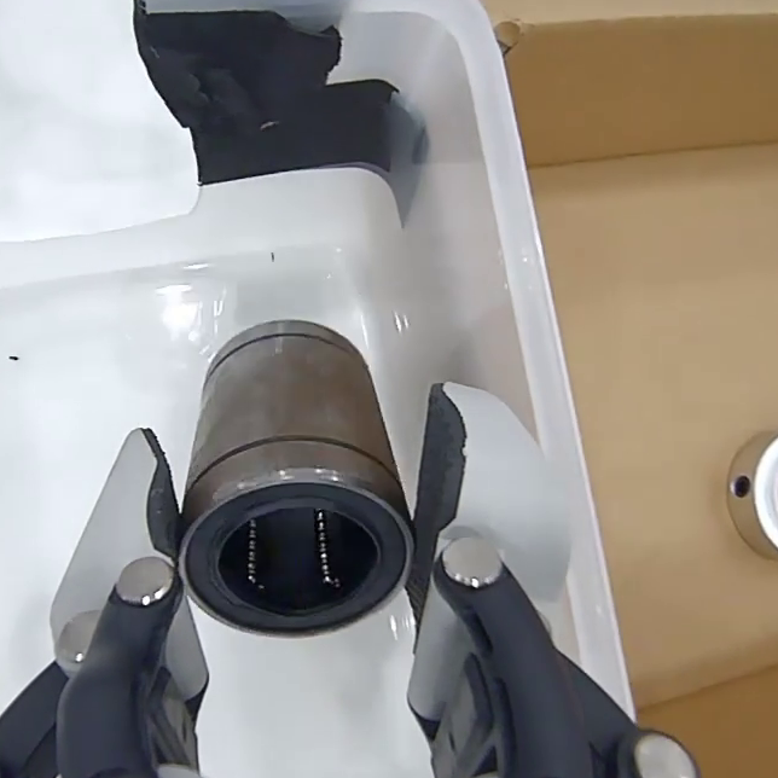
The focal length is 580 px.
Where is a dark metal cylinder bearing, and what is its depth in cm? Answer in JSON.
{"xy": [284, 452], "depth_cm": 10.9}
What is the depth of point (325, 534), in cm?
12.1
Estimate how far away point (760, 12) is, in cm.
15.6
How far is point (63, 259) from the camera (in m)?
0.192
